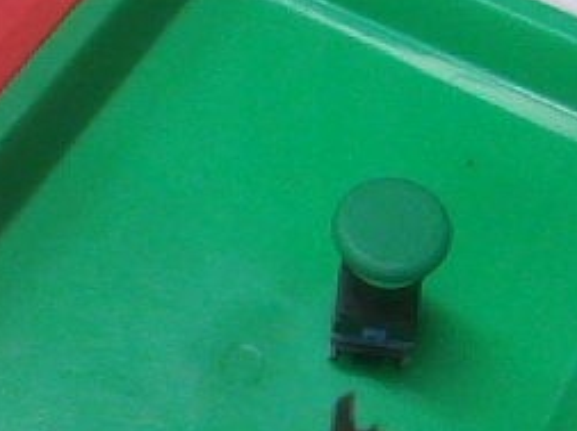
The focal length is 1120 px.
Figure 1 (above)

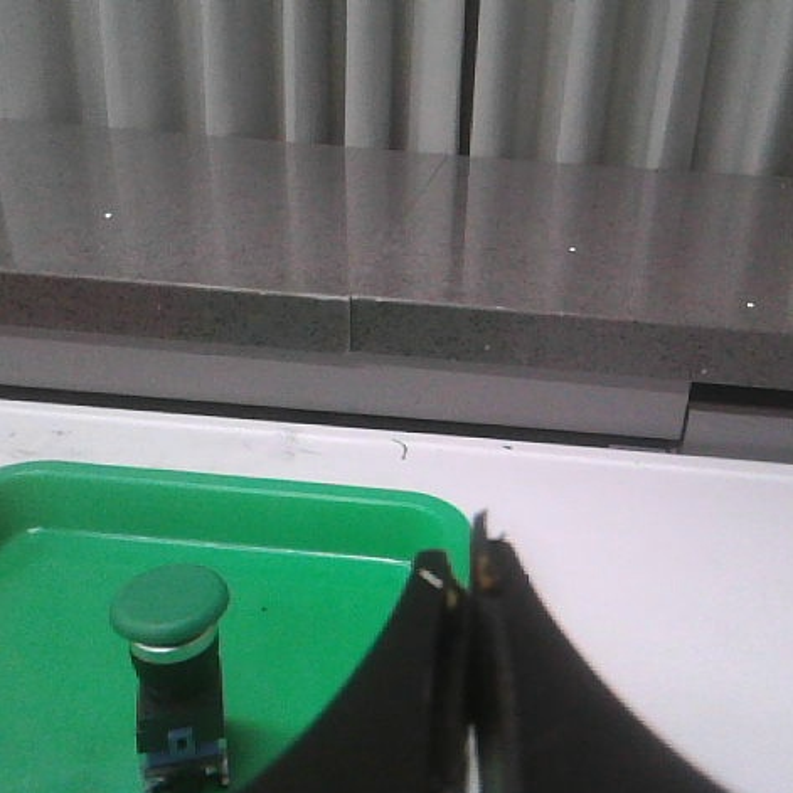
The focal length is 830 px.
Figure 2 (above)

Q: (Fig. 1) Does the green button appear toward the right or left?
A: Right
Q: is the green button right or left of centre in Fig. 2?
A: Left
